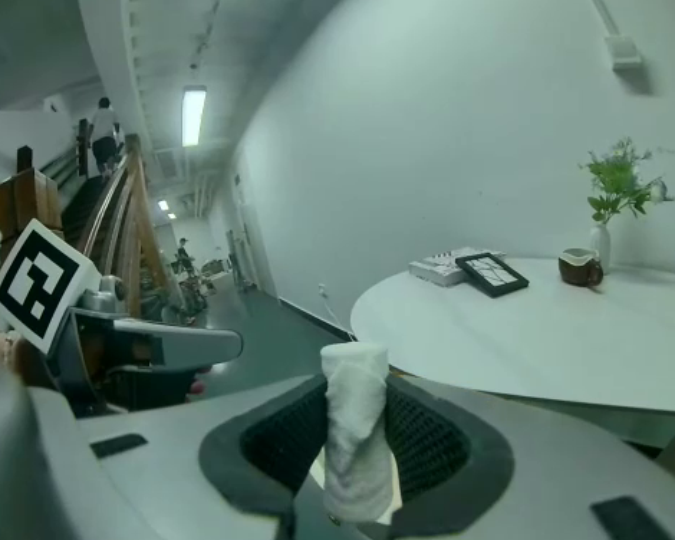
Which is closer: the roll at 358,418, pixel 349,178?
That's the roll at 358,418.
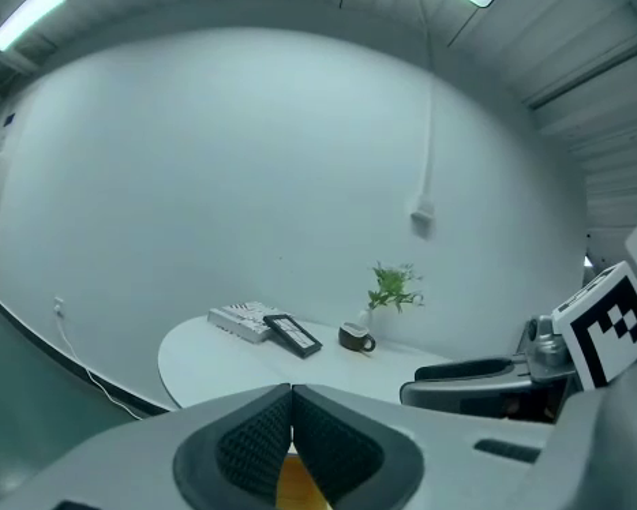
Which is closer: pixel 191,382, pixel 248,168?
That's pixel 191,382.
